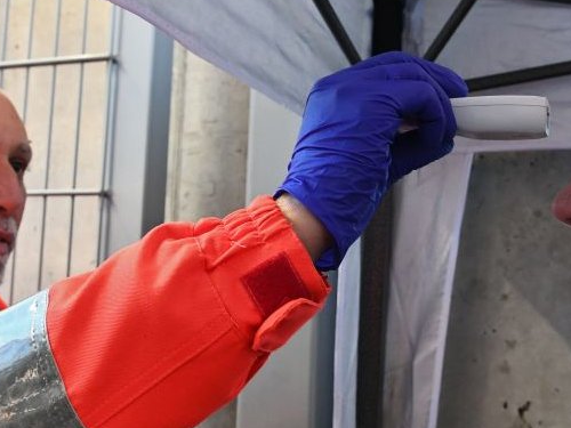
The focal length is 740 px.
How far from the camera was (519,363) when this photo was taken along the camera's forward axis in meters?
2.10

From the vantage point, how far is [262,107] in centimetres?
223

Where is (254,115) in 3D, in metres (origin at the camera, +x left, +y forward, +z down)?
(0.09, 2.24, -0.30)

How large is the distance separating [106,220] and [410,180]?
3.26ft

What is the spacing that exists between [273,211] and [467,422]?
5.09 feet

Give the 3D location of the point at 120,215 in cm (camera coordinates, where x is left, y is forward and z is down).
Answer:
(52, 235, 0)

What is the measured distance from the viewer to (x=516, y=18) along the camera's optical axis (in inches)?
69.6

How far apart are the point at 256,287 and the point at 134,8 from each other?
50 centimetres

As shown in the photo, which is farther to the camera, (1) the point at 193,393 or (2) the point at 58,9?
(2) the point at 58,9

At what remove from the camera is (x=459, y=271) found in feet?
7.24

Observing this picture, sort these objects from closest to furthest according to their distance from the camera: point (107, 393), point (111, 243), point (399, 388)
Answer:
point (107, 393) → point (399, 388) → point (111, 243)

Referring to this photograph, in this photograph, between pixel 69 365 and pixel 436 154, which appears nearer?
pixel 69 365

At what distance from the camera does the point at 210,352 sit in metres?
0.78

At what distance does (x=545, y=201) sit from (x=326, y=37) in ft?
3.15

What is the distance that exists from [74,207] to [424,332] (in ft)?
4.12

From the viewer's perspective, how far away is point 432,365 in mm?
1909

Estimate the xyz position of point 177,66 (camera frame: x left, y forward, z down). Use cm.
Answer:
(36, 253, -50)

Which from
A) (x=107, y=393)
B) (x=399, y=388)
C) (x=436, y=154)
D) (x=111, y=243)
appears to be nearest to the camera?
(x=107, y=393)

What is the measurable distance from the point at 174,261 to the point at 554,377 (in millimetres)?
1597

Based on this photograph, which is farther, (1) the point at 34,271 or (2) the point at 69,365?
(1) the point at 34,271

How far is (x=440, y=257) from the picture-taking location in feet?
6.25

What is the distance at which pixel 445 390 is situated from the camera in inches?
86.0

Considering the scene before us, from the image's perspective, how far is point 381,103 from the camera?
102cm
